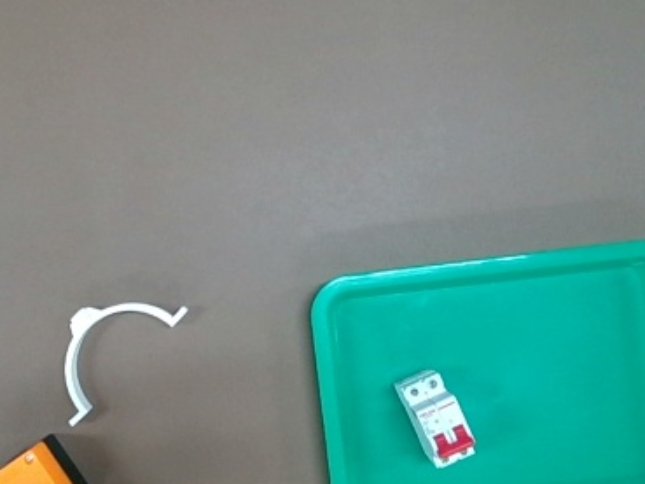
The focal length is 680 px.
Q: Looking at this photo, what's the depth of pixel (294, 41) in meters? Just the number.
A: 0.638
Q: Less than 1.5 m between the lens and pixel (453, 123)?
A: Yep
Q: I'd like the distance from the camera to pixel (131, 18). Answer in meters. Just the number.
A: 0.625
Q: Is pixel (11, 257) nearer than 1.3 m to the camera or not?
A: Yep
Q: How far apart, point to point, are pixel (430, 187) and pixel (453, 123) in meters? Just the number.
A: 0.063
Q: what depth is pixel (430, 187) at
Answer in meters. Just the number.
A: 0.645
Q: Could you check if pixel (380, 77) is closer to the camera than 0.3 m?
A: Nope
